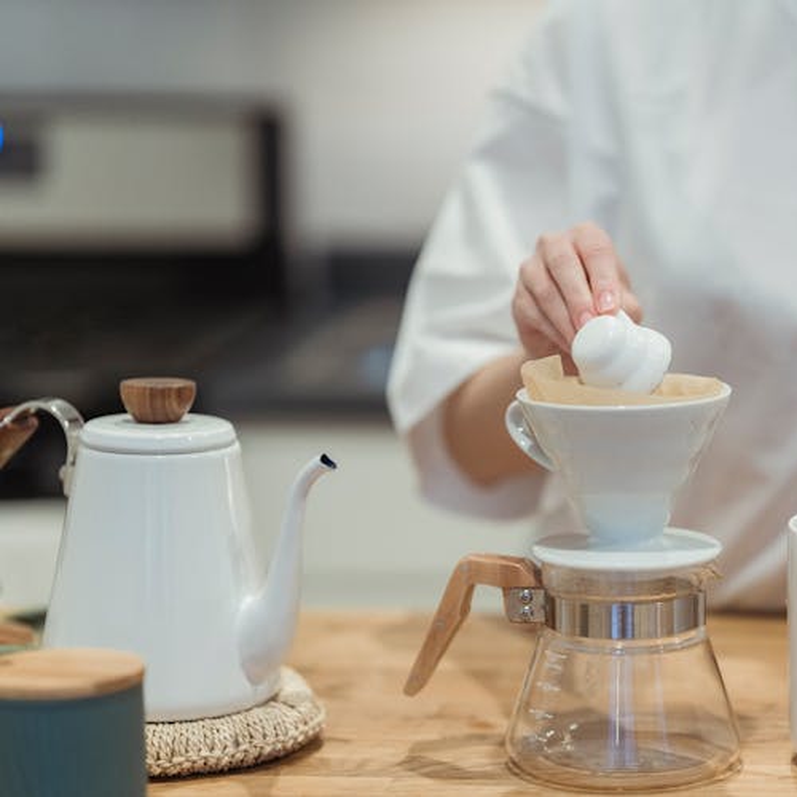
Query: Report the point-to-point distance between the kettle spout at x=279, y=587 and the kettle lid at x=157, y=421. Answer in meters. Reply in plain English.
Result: 0.11 m or so.
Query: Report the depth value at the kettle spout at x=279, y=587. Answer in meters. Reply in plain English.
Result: Looks like 1.34 m.
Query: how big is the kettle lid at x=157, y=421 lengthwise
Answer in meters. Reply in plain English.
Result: That's around 0.07 m.
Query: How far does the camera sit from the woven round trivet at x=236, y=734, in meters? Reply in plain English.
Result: I'd estimate 1.35 m.
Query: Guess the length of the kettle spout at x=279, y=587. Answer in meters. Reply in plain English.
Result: It comes to about 0.12 m.
